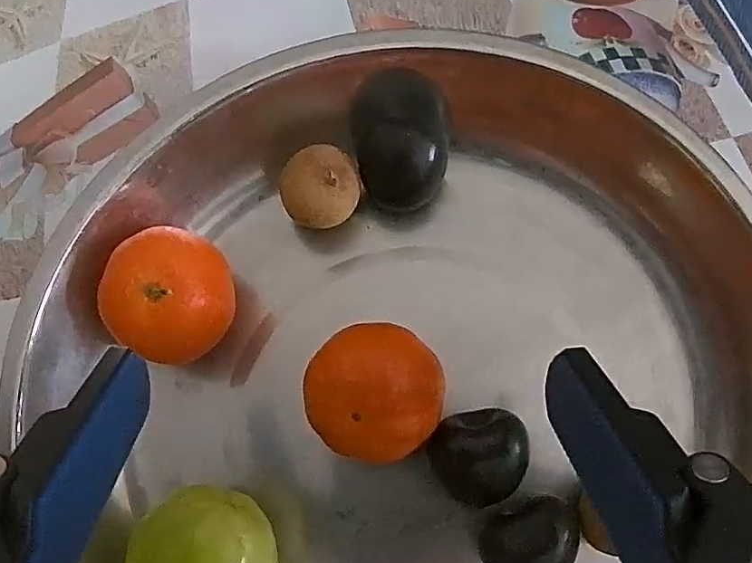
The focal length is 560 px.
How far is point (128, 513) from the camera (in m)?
0.141
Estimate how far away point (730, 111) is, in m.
0.180
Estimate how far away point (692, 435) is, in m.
0.133
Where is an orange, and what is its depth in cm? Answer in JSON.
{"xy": [373, 388], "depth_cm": 12.6}
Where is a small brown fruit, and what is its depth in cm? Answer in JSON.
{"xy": [318, 184], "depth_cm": 16.2}
